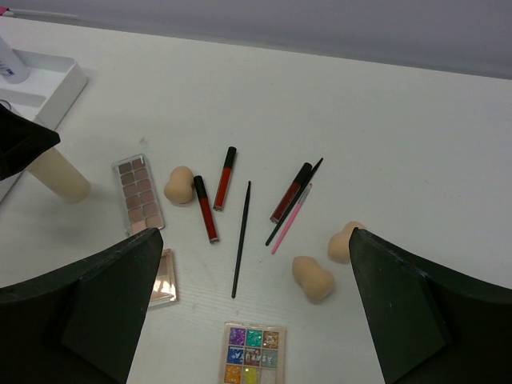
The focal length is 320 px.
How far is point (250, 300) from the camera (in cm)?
38.0
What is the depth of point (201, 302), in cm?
38.1
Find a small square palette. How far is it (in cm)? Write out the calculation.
Pixel: (253, 348)
Opposite edges: (222, 353), (284, 355)
Size in pixels = √((284 − 222)² + (355 − 353)²) = 62 px
Real size ≈ 7.0 cm
Distance = focal length × real size / size in pixels = 320 × 7.0 / 62 = 36.1 cm
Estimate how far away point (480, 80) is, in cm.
53.7
